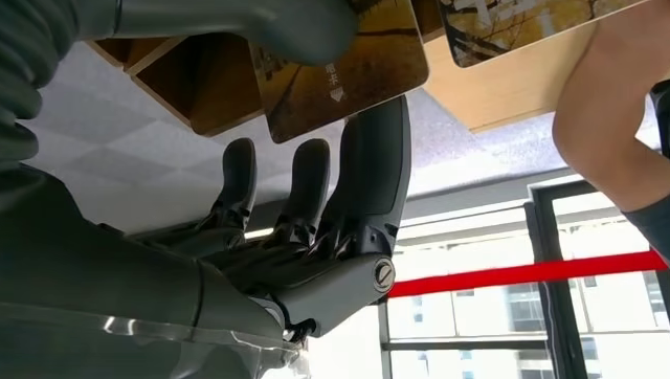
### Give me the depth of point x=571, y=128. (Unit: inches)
16.4 in

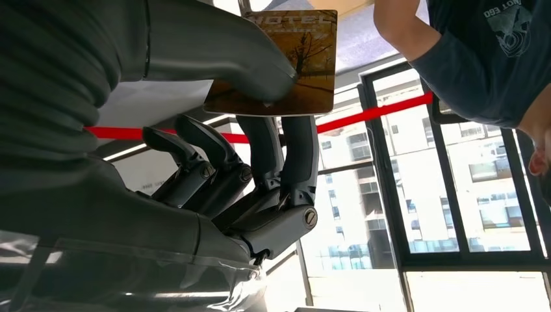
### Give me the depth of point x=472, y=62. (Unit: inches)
21.1 in

